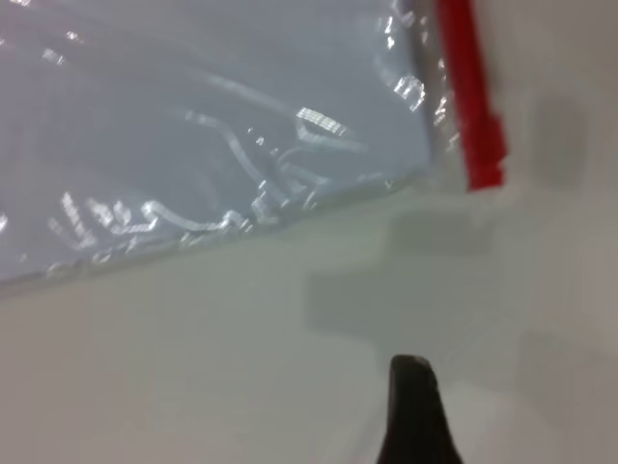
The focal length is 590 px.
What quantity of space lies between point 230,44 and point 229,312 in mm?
84

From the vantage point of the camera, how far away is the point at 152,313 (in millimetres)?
197

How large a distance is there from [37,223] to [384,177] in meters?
0.113

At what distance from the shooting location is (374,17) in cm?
16.3

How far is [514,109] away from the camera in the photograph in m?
0.166

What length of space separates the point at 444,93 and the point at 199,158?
7.5 cm

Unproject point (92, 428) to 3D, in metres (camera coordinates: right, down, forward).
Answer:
(-0.075, 0.069, 0.212)

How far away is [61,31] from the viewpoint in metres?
0.175

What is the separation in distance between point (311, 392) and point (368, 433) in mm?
24

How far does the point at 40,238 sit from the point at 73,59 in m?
0.059

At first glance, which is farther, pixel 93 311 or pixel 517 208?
pixel 93 311

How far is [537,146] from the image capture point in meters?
0.168

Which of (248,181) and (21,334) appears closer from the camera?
(248,181)

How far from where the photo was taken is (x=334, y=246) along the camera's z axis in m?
0.183

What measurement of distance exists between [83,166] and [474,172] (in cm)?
11.9

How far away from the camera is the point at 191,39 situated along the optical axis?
0.171 metres

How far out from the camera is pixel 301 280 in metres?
0.188

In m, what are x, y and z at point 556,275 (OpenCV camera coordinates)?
(0.076, 0.011, 0.177)

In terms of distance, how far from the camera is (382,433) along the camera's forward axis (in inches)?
7.81

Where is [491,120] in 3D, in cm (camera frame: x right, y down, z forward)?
(5.3, -3.3, 16.7)

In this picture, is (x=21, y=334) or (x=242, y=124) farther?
(x=21, y=334)
